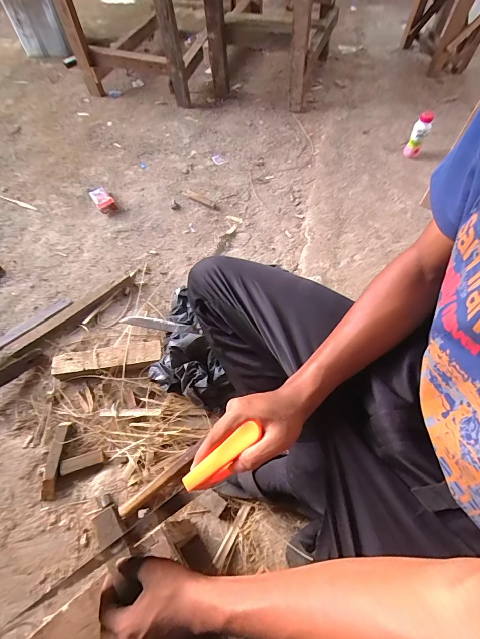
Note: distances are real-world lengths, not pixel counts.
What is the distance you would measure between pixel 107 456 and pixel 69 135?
1.289 meters

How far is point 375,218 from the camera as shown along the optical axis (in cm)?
103.8

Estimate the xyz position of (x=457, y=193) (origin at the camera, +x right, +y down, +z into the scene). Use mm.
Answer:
(214, -124, 317)

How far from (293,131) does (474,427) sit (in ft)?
4.369

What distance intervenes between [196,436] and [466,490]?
20.77 inches

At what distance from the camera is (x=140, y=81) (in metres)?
1.494

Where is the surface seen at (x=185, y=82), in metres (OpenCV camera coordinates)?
(-0.228, -0.984, 1.336)

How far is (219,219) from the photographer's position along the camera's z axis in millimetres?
1073

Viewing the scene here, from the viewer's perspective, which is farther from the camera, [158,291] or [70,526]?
[158,291]

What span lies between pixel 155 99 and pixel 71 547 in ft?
5.223

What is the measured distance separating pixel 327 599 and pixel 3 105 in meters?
1.975

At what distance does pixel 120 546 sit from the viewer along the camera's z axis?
1.314ft

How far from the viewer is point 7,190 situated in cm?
114.9

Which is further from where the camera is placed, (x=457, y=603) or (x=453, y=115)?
(x=453, y=115)

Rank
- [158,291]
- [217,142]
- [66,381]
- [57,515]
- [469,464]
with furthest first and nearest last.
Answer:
[217,142], [158,291], [66,381], [57,515], [469,464]

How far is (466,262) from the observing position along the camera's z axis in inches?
11.24

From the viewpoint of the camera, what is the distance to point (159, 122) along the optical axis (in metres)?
1.331

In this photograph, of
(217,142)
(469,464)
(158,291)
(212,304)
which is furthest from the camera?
(217,142)

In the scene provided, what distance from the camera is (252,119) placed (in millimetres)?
1324

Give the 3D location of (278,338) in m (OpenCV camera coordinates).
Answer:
(0.060, 0.029, 0.495)

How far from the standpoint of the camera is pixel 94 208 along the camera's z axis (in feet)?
3.580

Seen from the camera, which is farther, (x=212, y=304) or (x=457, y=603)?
(x=212, y=304)

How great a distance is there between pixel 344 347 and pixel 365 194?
88.4 cm
